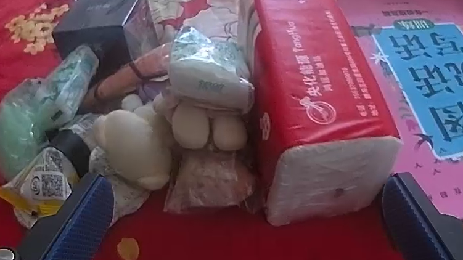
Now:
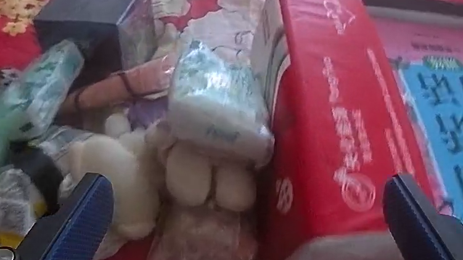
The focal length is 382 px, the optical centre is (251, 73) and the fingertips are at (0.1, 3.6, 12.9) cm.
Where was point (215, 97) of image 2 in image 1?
[202, 59]
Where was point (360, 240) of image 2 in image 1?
[329, 149]
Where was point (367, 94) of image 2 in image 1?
[325, 43]
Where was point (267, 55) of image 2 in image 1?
[245, 30]
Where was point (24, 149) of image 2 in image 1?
[57, 134]
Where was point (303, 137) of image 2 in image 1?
[274, 80]
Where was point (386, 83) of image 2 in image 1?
[343, 35]
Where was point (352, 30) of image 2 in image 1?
out of view
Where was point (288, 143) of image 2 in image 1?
[264, 88]
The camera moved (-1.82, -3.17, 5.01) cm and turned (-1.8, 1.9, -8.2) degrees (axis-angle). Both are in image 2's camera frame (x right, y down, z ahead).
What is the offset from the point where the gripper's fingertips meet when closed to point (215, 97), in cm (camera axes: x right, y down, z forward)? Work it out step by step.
Match in image 1: (202, 59)
Lens distortion: small
With the camera's turn undone = (202, 59) rotated by (1.8, -1.9, 8.2) degrees = (192, 39)
Parallax in y = 39 - 97 = -58 px
Pixels from centre = 39 - 73 = -34 px
Depth = (focal length * move down - pixels from centre * move ahead) / parallax = (382 * (-3.17) - (-34) * 5.01) / (-58) = (-1210.94 - (-170.34)) / (-58) = -1040.6 / (-58) = 17.9 cm
Right of the camera = (x - centre x) * depth / focal length = (215 - 251) * 17.9 / 382 = -1.7 cm
Down from the camera = (y - centre y) * depth / focal length = (97 - 73) * 17.9 / 382 = 1.1 cm
From the fingertips = (right, down, depth) - fingertips = (-1.7, 1.1, 17.9) - (0.1, 3.6, 12.9) = (-1.8, -2.5, 5.0) cm
Between the fingers? no
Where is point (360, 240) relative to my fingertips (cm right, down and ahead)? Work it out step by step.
Match in image 1: (329, 149)
Lens distortion: too large to triangulate
Depth: about 14.2 cm
Right of the camera: about 4.5 cm
Down from the camera: about 6.9 cm
From the fingertips = (right, down, depth) - fingertips = (4.5, 6.9, 14.2) - (0.1, 3.6, 12.9) = (4.4, 3.3, 1.3) cm
Between the fingers? no
